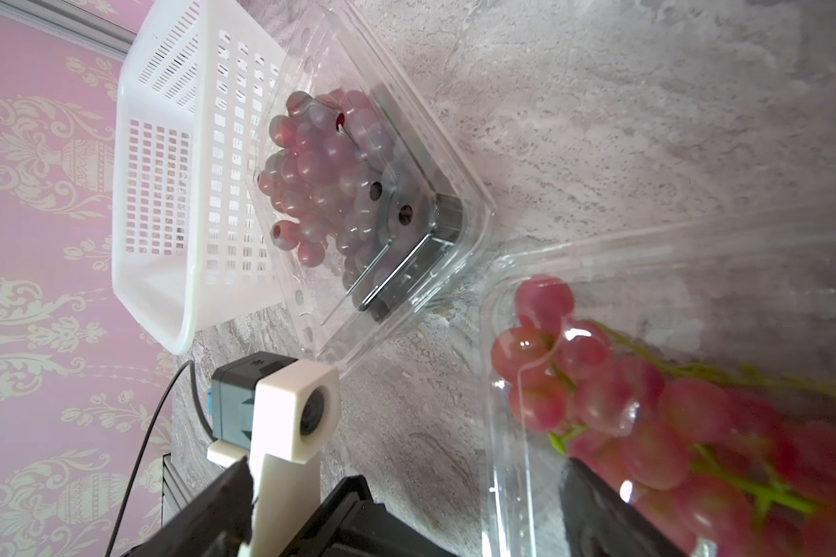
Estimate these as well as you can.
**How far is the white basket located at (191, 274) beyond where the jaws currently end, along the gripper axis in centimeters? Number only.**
13.6

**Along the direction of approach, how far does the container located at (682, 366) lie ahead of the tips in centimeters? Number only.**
4.4

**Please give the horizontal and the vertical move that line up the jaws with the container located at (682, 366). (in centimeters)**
11.1 right and 0.3 up

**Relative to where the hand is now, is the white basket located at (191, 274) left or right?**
left

